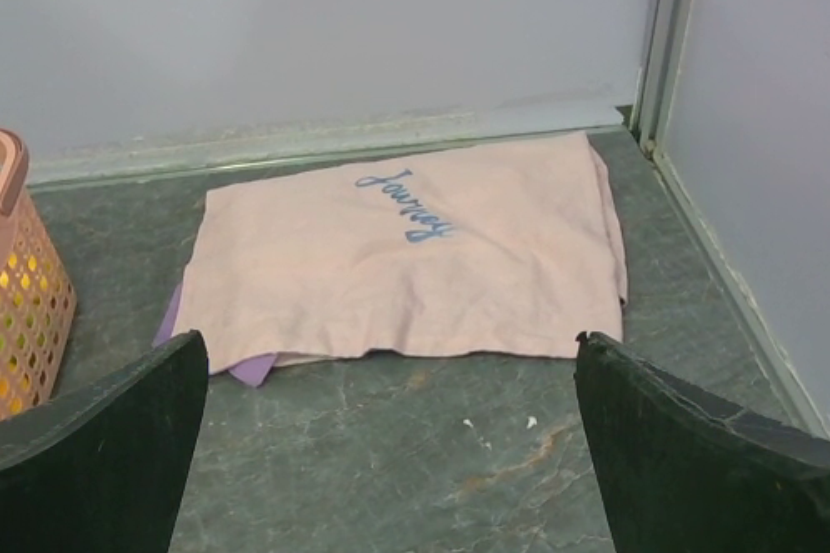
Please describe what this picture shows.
A pale pink cloth with the word "Journey" in blue lies folded on a dark green, marbled surface between pale panels, with part of a perforated basket at the left and two dark gripper fingers in the foreground.
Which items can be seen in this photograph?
A folded pale pink cloth, part of a perforated basket, something purple beneath the cloth, and two dark gripper fingers are visible.
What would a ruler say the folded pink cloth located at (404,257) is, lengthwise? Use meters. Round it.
0.42 m.
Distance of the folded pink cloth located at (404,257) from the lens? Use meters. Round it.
0.60 m.
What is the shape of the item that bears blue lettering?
It is roughly rectangular.
